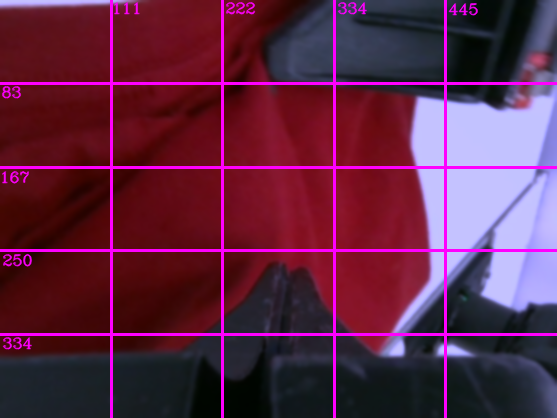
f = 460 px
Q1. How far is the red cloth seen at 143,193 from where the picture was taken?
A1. 14 cm

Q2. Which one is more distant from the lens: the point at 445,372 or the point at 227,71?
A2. the point at 227,71

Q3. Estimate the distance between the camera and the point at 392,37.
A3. 16 cm

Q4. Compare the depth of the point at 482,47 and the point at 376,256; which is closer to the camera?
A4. the point at 482,47

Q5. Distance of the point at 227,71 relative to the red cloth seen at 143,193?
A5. 5 cm

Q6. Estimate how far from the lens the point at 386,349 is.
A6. 39 cm

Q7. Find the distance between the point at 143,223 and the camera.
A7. 14 cm

